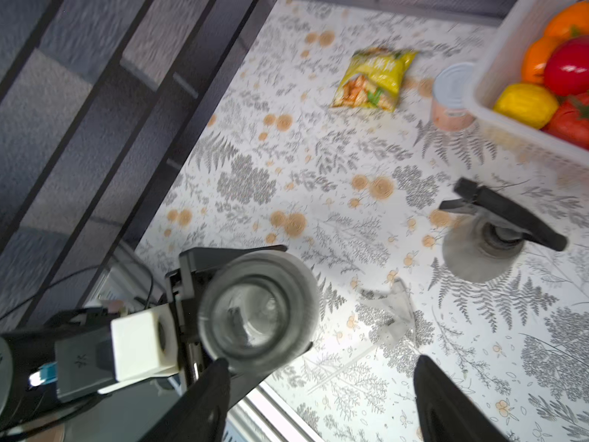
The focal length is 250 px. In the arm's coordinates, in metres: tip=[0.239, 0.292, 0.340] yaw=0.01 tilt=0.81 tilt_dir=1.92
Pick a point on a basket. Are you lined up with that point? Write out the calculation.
Basket: at (565, 157)
Going straight down, the gripper lands at: (388, 324)
Gap right in the picture ≈ 0.211 m
Gap up in the picture ≈ 0.174 m
Picture right, in the arm's axes = (cos(yaw), sin(yaw)) = (cos(0.01), sin(0.01)) = (1.000, 0.010)
Picture up, in the arm's axes = (-sin(yaw), cos(yaw)) = (-0.010, 1.000)
Move = gap right × picture right + gap up × picture up = 0.211 × (1.000, 0.010) + 0.174 × (-0.010, 1.000) = (0.209, 0.176) m
New position = tip + move = (0.239, 0.292) + (0.209, 0.176) = (0.448, 0.468) m
Length of the move = √(0.209² + 0.176²) = 0.273 m
Lined up (within 0.02 m)? 0.273 ≥ 0.02, so no
